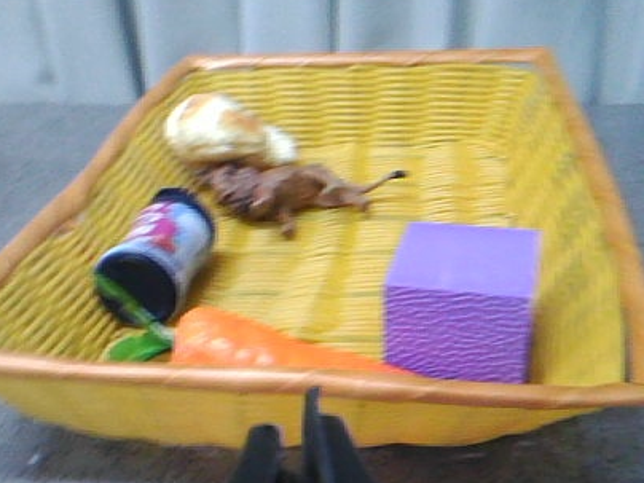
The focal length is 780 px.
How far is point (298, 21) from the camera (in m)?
0.716
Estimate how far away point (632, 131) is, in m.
0.652
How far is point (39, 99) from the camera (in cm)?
80.3
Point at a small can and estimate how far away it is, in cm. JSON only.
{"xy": [166, 246], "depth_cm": 41.1}
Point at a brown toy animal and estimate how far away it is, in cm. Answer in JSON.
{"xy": [276, 193], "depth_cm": 50.7}
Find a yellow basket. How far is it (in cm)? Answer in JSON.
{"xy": [485, 126], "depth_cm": 59.6}
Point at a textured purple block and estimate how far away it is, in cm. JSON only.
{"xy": [459, 286], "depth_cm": 32.0}
